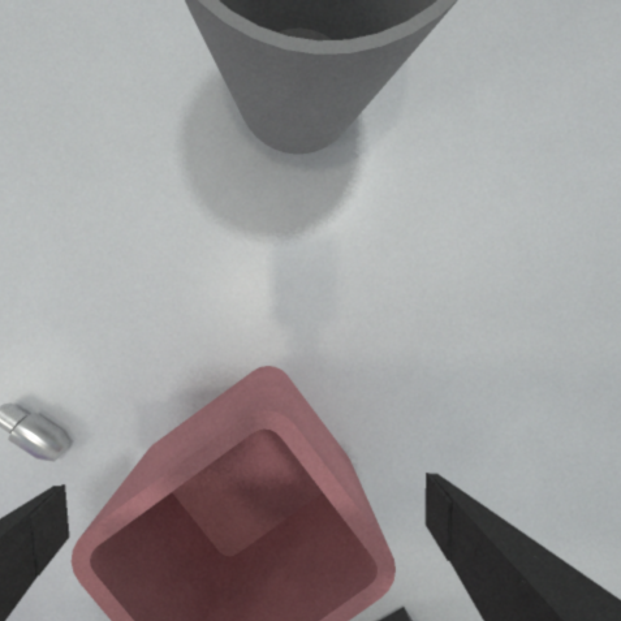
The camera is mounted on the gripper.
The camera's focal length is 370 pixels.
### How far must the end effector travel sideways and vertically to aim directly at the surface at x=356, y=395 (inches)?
2.0 to the right, 0.2 up

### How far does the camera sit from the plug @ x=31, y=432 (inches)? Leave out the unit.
7.0

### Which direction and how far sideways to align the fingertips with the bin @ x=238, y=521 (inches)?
0.4 to the left

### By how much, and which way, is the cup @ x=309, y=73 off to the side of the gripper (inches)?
0.7 to the right

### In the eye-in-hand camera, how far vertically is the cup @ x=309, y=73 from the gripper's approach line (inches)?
4.7 up

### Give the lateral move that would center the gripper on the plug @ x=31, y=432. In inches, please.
4.3 to the left

